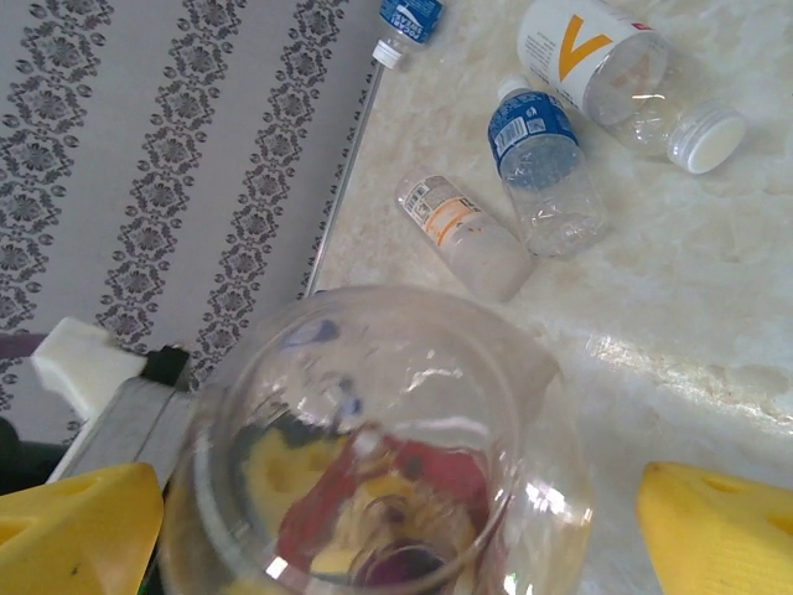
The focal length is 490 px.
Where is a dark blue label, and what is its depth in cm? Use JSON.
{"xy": [414, 17], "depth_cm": 54.7}
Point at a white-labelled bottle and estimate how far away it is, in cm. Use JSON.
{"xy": [483, 254], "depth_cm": 39.1}
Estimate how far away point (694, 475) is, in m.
0.08
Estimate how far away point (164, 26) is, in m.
0.58
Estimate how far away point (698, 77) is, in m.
0.33
